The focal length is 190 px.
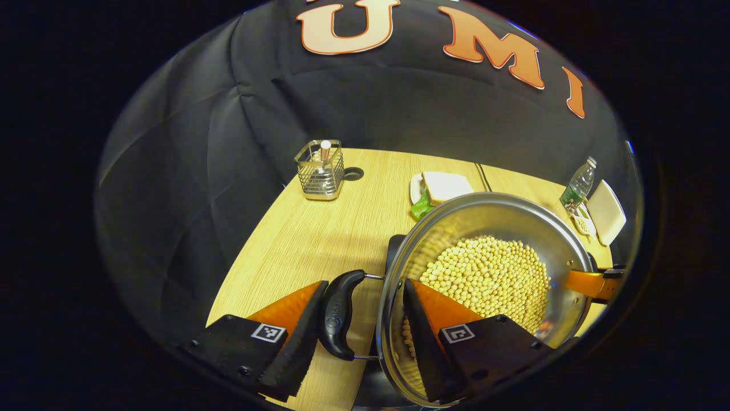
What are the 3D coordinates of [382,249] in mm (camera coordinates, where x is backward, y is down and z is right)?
(-392, 108, 40)

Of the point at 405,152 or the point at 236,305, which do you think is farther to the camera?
the point at 405,152

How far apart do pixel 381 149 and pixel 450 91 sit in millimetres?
371

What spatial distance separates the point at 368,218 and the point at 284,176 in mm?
578

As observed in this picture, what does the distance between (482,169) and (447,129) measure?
246 mm

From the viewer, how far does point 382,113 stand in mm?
518

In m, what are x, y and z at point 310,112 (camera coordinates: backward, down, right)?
(-0.567, -0.399, -0.202)

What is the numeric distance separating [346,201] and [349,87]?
0.408 meters

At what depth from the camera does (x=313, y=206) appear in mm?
490

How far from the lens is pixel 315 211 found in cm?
47.8

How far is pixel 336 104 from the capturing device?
0.515 metres

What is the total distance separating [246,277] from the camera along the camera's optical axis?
1.044 feet

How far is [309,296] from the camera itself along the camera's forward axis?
0.118 metres

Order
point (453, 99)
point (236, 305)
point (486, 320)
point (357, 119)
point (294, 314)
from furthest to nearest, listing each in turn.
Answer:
point (357, 119) > point (453, 99) > point (236, 305) > point (294, 314) > point (486, 320)

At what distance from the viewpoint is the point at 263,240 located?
0.399 meters

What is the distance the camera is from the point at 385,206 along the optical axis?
48.8cm

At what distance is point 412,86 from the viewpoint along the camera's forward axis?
1.320 feet

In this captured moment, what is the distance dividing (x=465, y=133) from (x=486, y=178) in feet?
0.687

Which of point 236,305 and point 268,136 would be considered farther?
point 268,136

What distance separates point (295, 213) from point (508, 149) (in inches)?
29.95

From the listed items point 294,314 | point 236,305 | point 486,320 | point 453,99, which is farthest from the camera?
point 453,99

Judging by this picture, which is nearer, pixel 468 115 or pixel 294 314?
pixel 294 314

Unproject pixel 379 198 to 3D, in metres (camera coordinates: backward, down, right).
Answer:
(-0.512, -0.026, 0.042)
